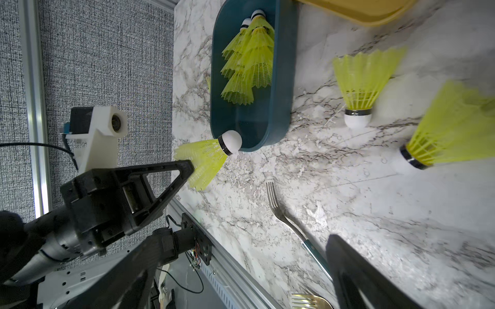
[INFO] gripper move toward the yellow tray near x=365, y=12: 0.144 m right, then 0.132 m up, then 0.187 m forward
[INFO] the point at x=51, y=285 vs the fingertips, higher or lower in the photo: lower
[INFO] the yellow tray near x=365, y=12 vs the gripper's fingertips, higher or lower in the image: higher
